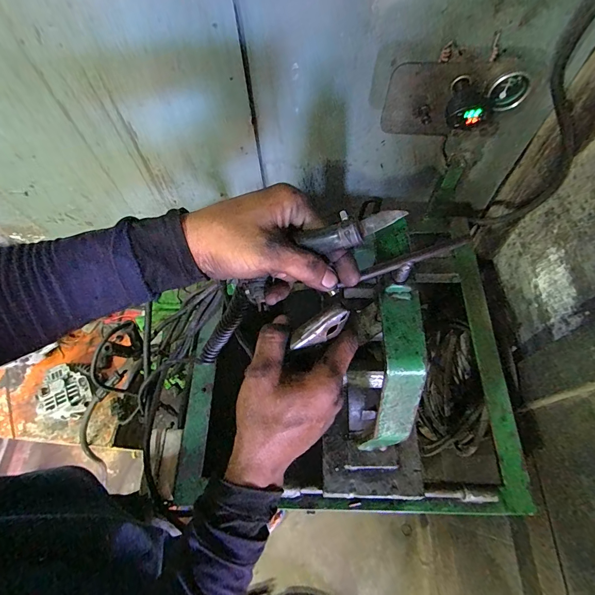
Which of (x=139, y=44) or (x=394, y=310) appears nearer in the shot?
(x=394, y=310)

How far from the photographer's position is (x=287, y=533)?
3.797ft

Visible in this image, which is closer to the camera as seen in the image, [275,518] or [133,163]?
[133,163]

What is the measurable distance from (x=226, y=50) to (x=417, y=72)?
267 mm

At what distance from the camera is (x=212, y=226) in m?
0.26

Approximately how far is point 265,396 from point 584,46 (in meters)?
0.64

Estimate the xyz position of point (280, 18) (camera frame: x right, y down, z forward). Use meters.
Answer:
(-0.023, -0.372, 0.470)

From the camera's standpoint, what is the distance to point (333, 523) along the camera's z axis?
1156 mm

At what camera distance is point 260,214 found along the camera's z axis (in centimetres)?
26.3

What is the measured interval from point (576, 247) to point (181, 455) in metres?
0.72

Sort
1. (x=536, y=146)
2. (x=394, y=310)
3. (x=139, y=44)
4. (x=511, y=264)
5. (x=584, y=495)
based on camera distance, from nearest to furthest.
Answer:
1. (x=394, y=310)
2. (x=139, y=44)
3. (x=584, y=495)
4. (x=536, y=146)
5. (x=511, y=264)

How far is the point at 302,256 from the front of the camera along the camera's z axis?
262 millimetres

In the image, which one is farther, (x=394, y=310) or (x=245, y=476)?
(x=394, y=310)

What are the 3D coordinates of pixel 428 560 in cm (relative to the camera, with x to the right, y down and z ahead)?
(41.5, 83.2, 111.3)

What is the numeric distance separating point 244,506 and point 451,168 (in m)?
0.59

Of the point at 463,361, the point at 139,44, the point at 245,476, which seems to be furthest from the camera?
the point at 463,361

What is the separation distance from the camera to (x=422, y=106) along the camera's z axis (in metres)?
0.50

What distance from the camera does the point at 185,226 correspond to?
0.26m

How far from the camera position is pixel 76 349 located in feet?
3.10

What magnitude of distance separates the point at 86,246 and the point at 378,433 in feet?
1.06

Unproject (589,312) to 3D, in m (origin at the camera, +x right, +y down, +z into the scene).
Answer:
(0.463, 0.023, 0.559)

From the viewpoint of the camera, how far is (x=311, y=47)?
0.50m

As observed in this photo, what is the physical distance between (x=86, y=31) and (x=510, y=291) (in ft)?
2.92
